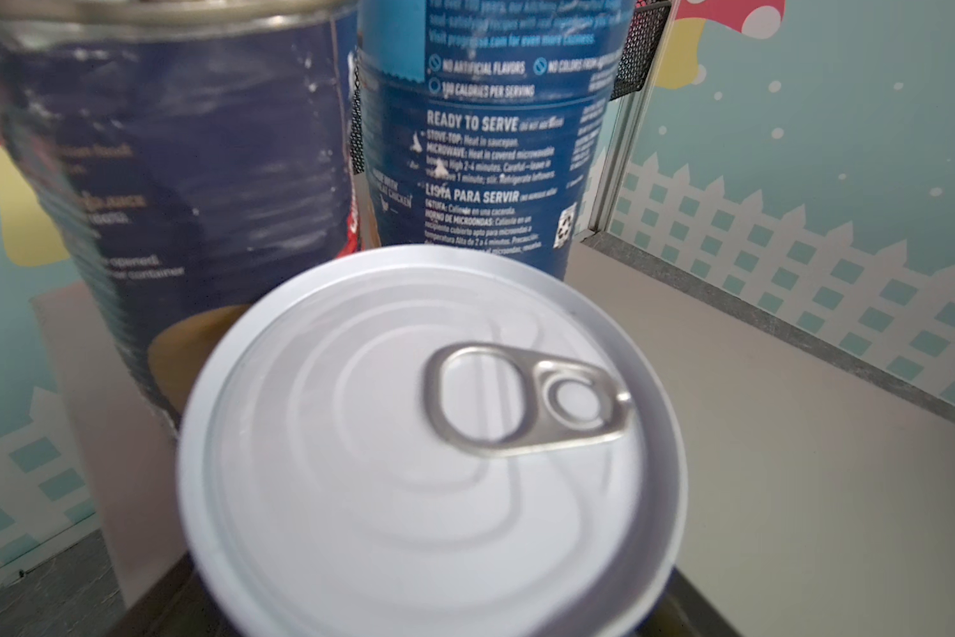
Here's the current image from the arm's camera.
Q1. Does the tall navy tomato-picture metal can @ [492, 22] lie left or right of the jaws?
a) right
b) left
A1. a)

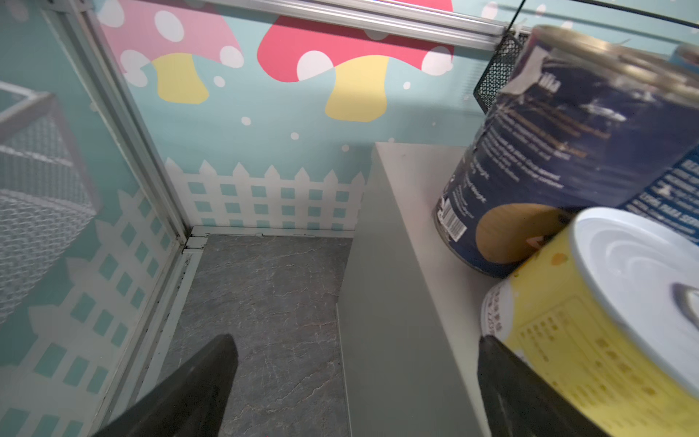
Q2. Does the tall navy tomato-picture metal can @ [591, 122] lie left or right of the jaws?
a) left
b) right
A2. b)

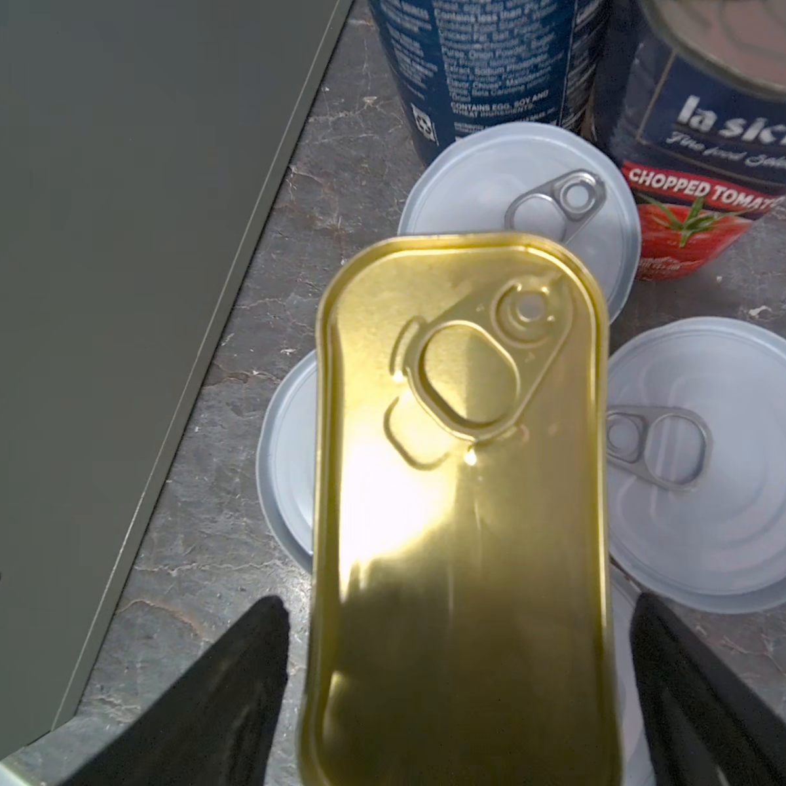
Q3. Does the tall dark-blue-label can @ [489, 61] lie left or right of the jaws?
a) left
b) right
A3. b)

